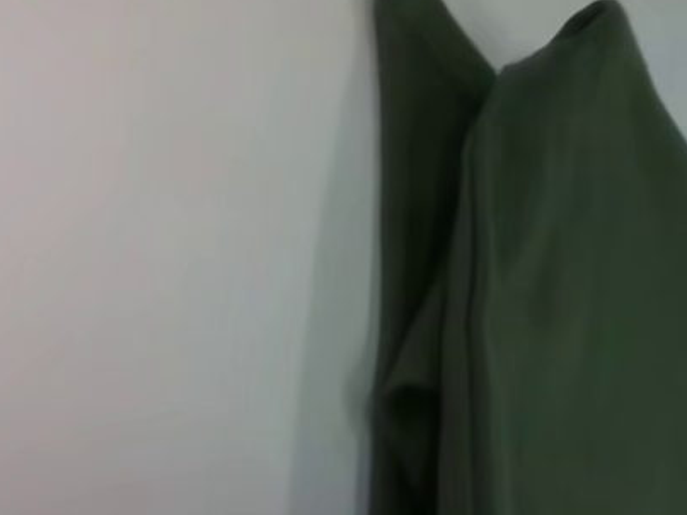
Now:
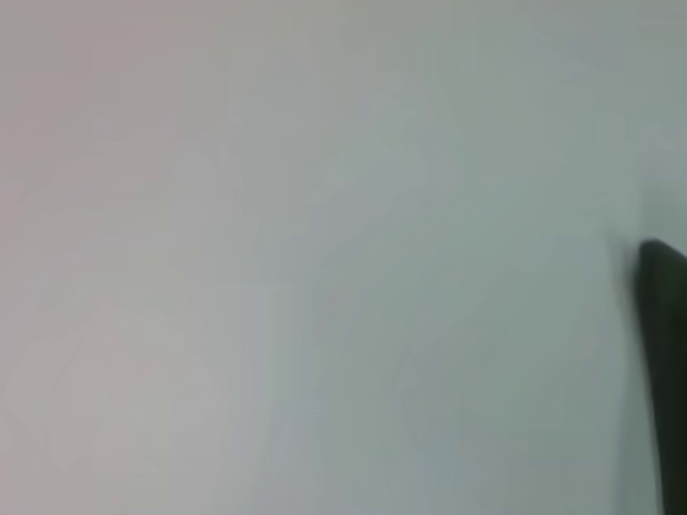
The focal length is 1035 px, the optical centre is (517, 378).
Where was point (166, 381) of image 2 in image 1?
out of view
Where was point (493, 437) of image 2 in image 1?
[189, 72]
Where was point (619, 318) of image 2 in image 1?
[353, 22]
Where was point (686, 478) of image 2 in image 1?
[404, 188]
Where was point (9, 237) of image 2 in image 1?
out of view
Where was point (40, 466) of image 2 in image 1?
out of view
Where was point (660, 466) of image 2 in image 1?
[379, 173]
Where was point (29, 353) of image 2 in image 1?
out of view
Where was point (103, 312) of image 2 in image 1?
out of view
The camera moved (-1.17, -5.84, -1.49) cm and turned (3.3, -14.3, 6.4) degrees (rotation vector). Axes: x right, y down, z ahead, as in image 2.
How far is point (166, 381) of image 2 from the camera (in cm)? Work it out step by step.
In image 1: out of view, so can't triangulate
Estimated depth ≈ 19.2 cm
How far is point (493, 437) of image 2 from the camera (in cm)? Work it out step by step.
In image 1: (189, 72)
Lens distortion: small
Without the rotation = (189, 72) rotated by (-3.3, 14.3, -6.4) degrees = (433, 171)
Shift in y = 171 − 437 = -266 px
Pixels from centre = 171 − 378 = -207 px
Depth = (focal length × move down − pixels from centre × move ahead) ÷ shift = (1035 × (-5.84) − (-207) × (-1.49)) ÷ (-266) = (-6044.4 − 308.43) ÷ (-266) = -6352.83 ÷ (-266) = 23.9 cm
